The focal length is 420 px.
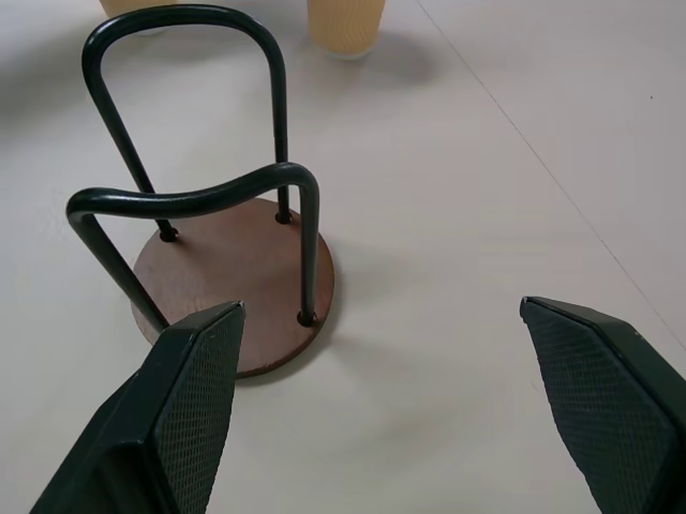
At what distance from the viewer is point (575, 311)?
8.5 centimetres

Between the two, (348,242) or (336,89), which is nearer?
(348,242)

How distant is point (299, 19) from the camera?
361 mm

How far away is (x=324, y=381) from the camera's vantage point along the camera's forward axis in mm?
203

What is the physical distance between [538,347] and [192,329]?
0.248ft

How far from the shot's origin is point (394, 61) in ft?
1.145

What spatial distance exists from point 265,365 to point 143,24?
0.476 feet

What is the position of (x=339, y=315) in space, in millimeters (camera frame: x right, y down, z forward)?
(1, 31, 222)

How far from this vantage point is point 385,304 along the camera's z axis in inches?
8.95

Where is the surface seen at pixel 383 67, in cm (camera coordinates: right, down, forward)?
(3.7, -15.3, 34.3)

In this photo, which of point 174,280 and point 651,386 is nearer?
point 651,386

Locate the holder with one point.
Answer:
[242,293]

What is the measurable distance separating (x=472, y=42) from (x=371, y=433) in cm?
34.6

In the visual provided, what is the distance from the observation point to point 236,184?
10.5 centimetres

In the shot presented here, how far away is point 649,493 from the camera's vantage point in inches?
2.42

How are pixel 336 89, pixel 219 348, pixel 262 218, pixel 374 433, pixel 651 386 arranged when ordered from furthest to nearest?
pixel 336 89 → pixel 262 218 → pixel 374 433 → pixel 219 348 → pixel 651 386

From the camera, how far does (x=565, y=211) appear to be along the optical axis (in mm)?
283

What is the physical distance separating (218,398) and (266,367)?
12.1 cm
